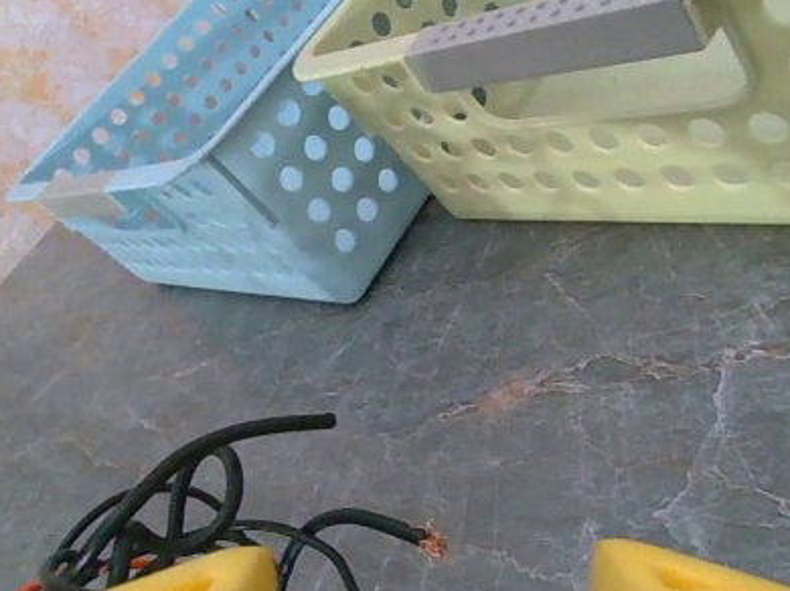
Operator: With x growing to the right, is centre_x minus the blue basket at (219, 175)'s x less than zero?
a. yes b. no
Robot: b
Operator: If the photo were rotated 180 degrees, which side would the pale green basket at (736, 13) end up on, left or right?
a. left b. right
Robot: a
